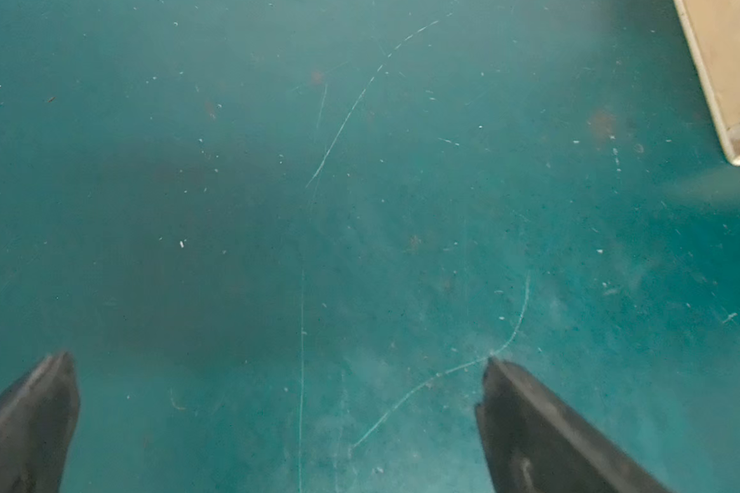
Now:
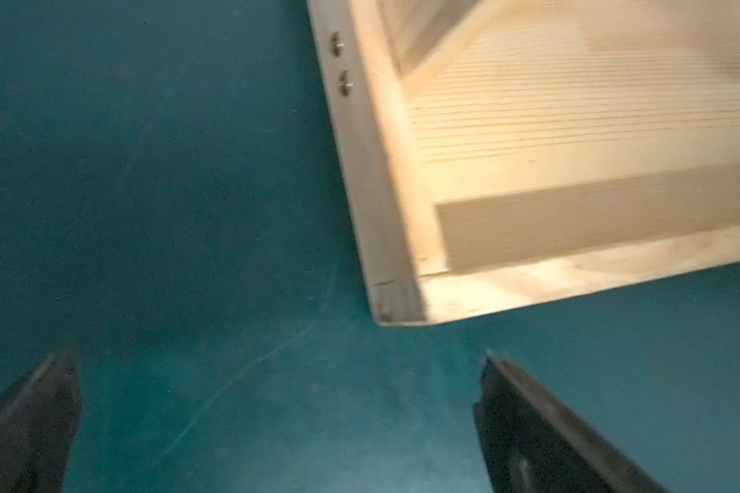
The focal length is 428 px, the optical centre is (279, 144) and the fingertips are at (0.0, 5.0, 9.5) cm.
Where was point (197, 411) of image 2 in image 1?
[388, 410]
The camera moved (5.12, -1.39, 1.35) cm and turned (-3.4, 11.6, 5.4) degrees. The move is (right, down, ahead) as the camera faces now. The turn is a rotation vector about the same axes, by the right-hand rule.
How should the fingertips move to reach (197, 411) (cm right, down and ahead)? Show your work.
In image 1: (388, 410)
Lens distortion: small
Without the rotation = (388, 410) rotated by (3.4, -11.6, -5.4) degrees = (319, 361)
Disparity in x = 319 - 197 = 122 px
Pixels from centre = 319 - 279 = 40 px
Depth = (focal length × move right - pixels from centre × move ahead) / disparity = (428 × 5.12 - 40 × 1.35) / 122 = (2191.36 - 54) / 122 = 2137.36 / 122 = 17.5 cm
Right of the camera ≈ -3.3 cm
Down from the camera ≈ 10.2 cm
Offset = (right, down, depth) - fingertips = (-3.3, 10.2, 17.5) - (0.0, 5.0, 9.5) = (-3.3, 5.2, 8.0) cm
If I closed now, would that point be between the fingertips? no
